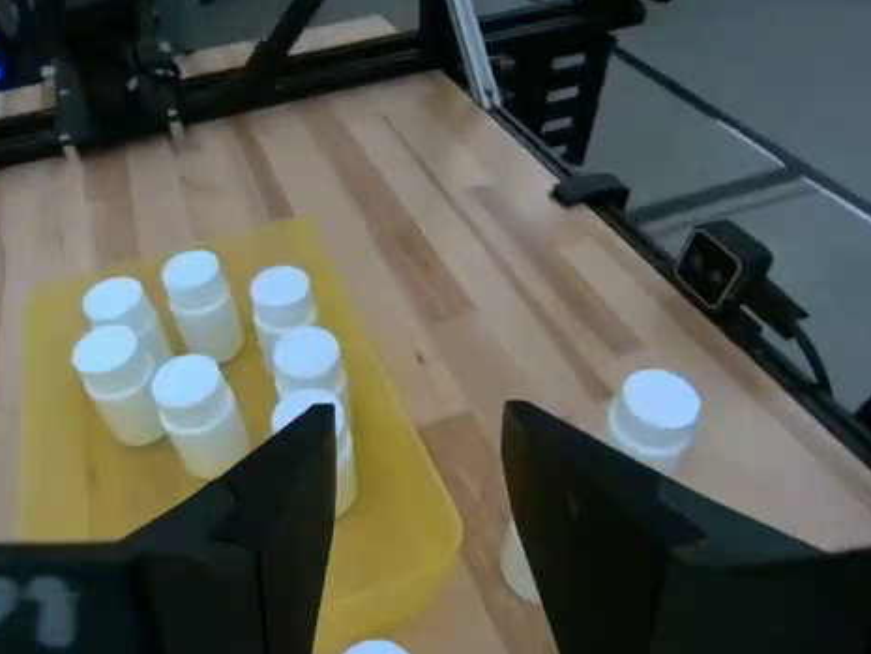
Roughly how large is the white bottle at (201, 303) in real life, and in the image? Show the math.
Physical size ~ 7.5 cm
Endpoints: (185, 254), (221, 362)
Size in the image = sqrt((221 - 185)**2 + (362 - 254)**2) = 114 px
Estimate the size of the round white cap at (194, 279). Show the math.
Physical size ~ 3.6 cm
Endpoints: (164, 288), (222, 271)
Size in the image = sqrt((222 - 164)**2 + (288 - 271)**2) = 60 px
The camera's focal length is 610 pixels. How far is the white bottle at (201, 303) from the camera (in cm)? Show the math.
Depth = focal length * physical size / size in the image = 610 * 7.5 / 114 = 40.1 cm
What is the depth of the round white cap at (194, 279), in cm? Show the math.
Depth = focal length * physical size / size in the image = 610 * 3.6 / 60 = 36.6 cm
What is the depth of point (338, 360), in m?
0.319
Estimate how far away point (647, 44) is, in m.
2.733
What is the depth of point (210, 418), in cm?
31.4
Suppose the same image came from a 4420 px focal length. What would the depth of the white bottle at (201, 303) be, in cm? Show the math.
Depth = focal length * physical size / size in the image = 4420 * 7.5 / 114 = 290.8 cm
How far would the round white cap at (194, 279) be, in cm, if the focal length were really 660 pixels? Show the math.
Depth = focal length * physical size / size in the image = 660 * 3.6 / 60 = 39.6 cm
